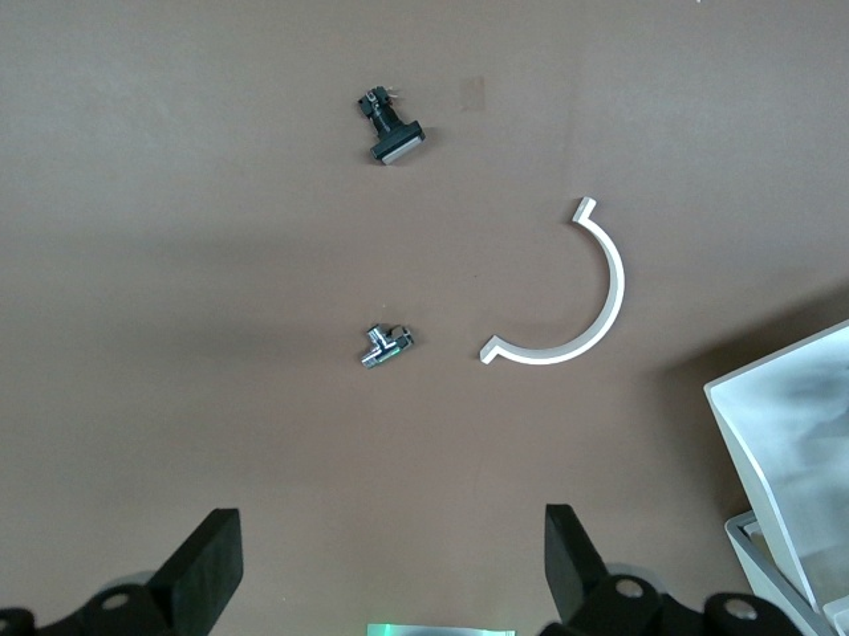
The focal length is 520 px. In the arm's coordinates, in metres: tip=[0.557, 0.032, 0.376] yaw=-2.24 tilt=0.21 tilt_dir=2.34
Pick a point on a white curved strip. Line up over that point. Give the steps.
White curved strip: at (496, 347)
Spot straight below the gripper: (428, 275)
Error right in the image ≈ 0.070 m
Error up in the image ≈ -0.074 m
Image right, in the arm's axes = (cos(yaw), sin(yaw)) = (cos(-2.24), sin(-2.24)) = (-0.620, -0.784)
Image up, in the arm's axes = (-sin(yaw), cos(yaw)) = (0.784, -0.620)
Move = error right * image right + error up * image up = 0.070 * (-0.620, -0.784) + (-0.074) * (0.784, -0.620) = (-0.101, -0.009) m
New position = tip + move = (0.557, 0.032) + (-0.101, -0.009) = (0.456, 0.023) m
Distance to move = sqrt((-0.101)^2 + (-0.009)^2) = 0.101 m
Lined up before moving (within 0.02 m)? 0.101 >= 0.02, so no
